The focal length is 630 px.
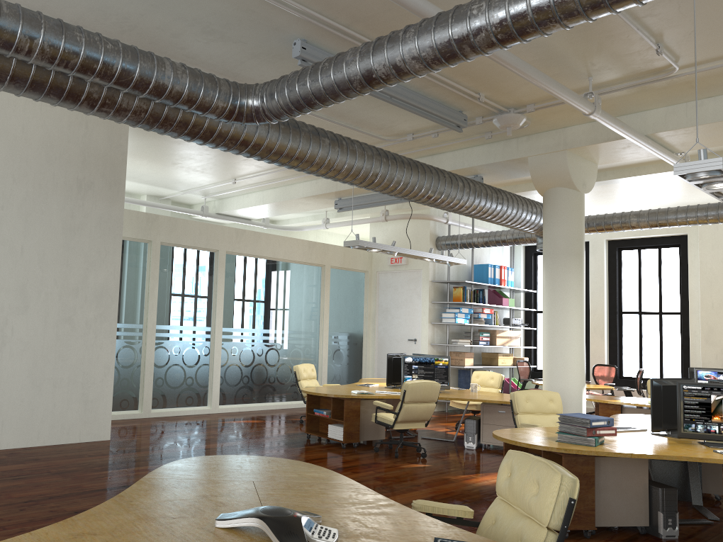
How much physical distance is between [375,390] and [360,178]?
3.81m

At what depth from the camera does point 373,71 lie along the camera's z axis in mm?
4510

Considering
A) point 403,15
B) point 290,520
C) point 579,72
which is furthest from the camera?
point 579,72

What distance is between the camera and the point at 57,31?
398cm

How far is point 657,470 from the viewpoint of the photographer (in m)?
7.43

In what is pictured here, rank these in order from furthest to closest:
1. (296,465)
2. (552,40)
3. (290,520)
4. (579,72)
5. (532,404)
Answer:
(532,404) > (579,72) > (552,40) > (296,465) > (290,520)

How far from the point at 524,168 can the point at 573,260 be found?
1.65m

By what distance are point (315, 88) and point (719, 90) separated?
5.20 m

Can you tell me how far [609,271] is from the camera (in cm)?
1570

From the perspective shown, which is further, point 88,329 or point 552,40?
point 88,329

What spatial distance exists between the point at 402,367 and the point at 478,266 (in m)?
5.74

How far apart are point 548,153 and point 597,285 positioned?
286 inches

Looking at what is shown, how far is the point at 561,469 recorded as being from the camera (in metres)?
3.27

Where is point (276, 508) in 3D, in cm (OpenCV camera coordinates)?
(-37, 103, 271)

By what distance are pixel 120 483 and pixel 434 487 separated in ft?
10.8

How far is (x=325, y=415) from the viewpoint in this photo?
9073mm

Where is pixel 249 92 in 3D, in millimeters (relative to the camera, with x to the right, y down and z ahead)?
(-943, -1516, 5252)

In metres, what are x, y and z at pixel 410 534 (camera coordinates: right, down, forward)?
(0.21, 1.15, 2.84)

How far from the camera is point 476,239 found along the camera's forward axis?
1366 cm

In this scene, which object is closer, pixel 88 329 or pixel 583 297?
pixel 88 329

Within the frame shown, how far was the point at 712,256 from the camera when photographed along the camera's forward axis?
1412cm

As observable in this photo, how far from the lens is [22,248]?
720 cm

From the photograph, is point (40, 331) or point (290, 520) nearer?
point (290, 520)
